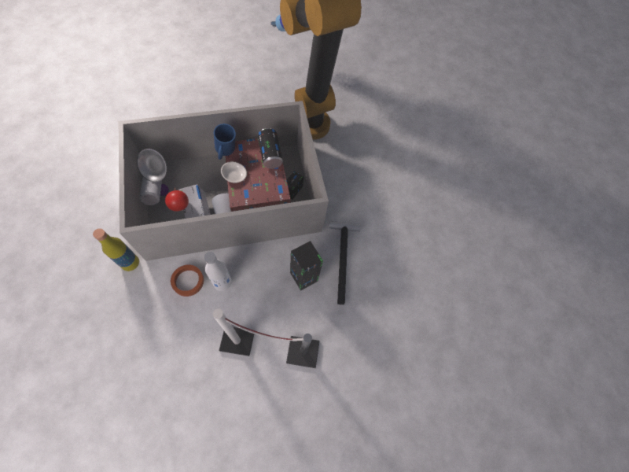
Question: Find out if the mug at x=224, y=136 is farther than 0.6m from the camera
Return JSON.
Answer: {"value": true}

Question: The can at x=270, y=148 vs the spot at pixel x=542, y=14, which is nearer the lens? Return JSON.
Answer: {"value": "can at x=270, y=148"}

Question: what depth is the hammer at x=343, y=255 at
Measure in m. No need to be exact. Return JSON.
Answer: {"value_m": 1.3}

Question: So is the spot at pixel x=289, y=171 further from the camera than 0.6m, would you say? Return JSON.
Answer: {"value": true}

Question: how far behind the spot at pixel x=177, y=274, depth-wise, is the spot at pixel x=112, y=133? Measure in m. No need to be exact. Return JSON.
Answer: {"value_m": 0.2}

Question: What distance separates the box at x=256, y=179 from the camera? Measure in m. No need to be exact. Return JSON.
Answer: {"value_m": 1.2}

